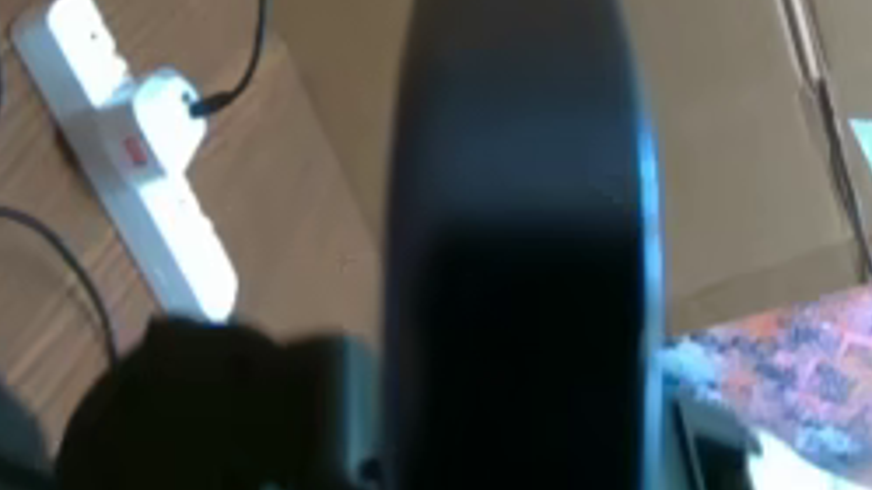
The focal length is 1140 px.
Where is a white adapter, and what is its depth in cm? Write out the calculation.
Position in the image: (134, 131)
Endpoints: (94, 184), (204, 123)
Size in pixels = √((204 - 94)² + (184 - 123)²) = 126 px
True size ≈ 6.6 cm
Distance = focal length × true size / size in pixels = 1140 × 6.6 / 126 = 59.7 cm
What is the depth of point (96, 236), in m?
0.60
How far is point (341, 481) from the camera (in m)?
0.23
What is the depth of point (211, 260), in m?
0.67
